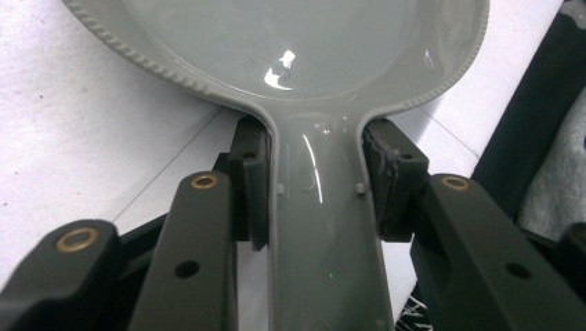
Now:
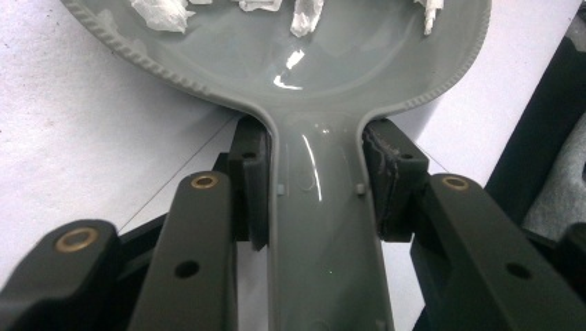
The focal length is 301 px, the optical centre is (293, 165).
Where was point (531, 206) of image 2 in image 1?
[534, 176]
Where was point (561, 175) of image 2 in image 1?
[563, 144]
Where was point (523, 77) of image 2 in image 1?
[521, 45]
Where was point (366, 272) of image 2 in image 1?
on the gripper
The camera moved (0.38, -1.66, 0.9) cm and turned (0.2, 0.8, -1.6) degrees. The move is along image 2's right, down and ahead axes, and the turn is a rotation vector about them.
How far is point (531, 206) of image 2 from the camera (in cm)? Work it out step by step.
Match in image 1: (534, 176)
Lens distortion: small
Corrected for the turn = (534, 176) rotated by (-0.2, -0.8, 1.6) degrees = (527, 184)
Disparity in y = 184 - 206 = -22 px
Pixels from centre = 184 - 165 = 19 px
Depth = (focal length × move down - pixels from centre × move ahead) / disparity = (301 × (-1.66) - 19 × 0.9) / (-22) = (-499.66 - 17.1) / (-22) = -516.76 / (-22) = 23.5 cm
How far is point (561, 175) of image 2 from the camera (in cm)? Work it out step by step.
Match in image 1: (563, 144)
Lens distortion: small
Corrected for the turn = (563, 144) rotated by (-0.2, -0.8, 1.6) degrees = (556, 153)
Disparity in y = 153 - 175 = -22 px
Pixels from centre = 153 - 165 = -12 px
Depth = (focal length × move down - pixels from centre × move ahead) / disparity = (301 × (-1.66) - (-12) × 0.9) / (-22) = (-499.66 - (-10.8)) / (-22) = -488.86 / (-22) = 22.2 cm
